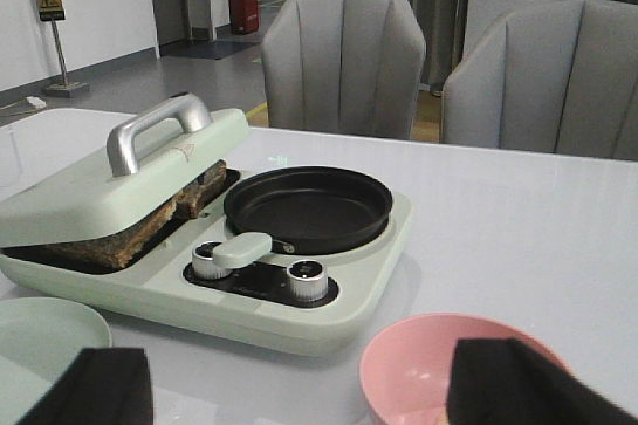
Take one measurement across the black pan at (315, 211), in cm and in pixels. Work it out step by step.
Actual size ≈ 15.5 cm
Opposite edges: (225, 210), (389, 210)
Size in the image = 389 − 225 = 164 px
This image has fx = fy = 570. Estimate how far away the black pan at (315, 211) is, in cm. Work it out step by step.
Depth = focal length × actual size / size in the image = 570 × 15.5 / 164 = 53.9 cm
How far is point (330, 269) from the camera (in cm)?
47.6
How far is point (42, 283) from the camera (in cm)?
51.4
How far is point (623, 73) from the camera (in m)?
1.161
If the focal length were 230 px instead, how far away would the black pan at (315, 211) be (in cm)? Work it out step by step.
Depth = focal length × actual size / size in the image = 230 × 15.5 / 164 = 21.7 cm
